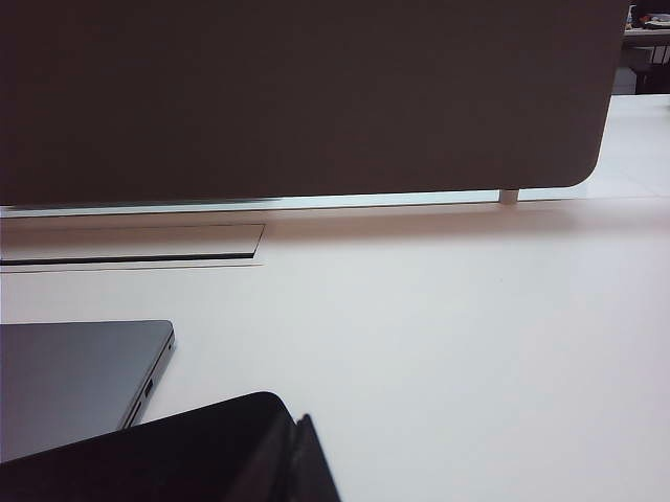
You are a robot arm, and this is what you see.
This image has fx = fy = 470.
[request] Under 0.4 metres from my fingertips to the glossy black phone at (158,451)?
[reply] Yes.
